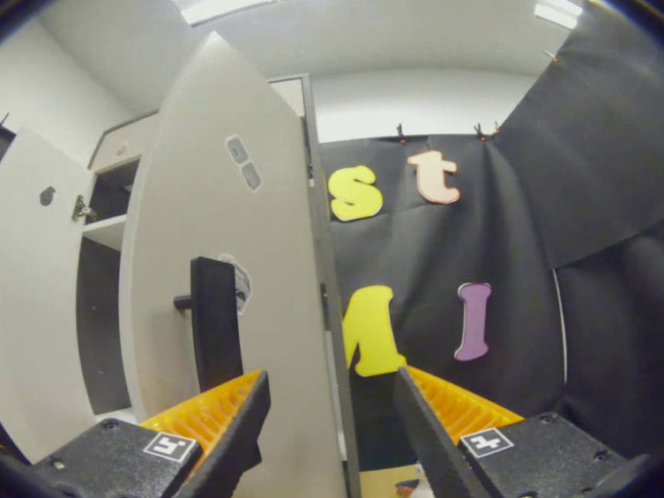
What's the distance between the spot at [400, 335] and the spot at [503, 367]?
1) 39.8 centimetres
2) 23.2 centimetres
1
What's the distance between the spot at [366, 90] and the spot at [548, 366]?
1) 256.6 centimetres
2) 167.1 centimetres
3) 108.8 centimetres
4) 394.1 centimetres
2
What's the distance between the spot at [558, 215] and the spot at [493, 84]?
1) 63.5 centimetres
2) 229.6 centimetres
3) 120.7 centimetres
3
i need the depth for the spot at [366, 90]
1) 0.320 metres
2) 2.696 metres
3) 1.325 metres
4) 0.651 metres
3
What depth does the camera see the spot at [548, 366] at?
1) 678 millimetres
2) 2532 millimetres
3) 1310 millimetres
1
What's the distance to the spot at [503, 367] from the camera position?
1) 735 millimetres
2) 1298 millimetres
1
